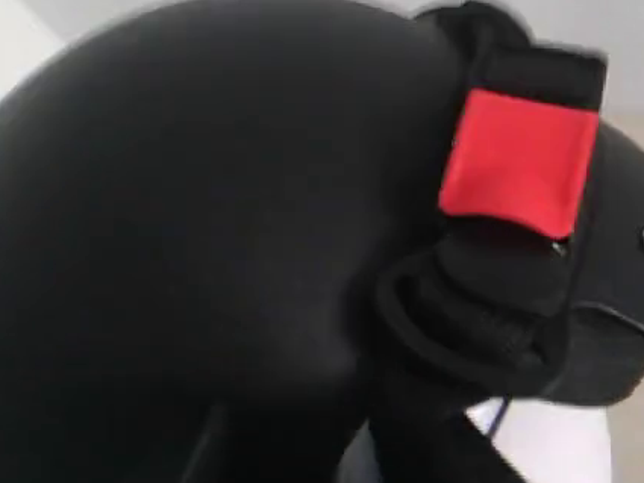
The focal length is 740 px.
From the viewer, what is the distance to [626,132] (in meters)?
0.588

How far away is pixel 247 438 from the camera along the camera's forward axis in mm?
91

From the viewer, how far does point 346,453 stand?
0.092 m

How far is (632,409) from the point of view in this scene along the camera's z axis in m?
0.476

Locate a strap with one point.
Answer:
(453, 321)

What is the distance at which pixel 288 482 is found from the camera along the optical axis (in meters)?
0.090

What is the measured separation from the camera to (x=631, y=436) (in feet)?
1.533

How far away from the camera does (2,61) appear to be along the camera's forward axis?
2.543ft
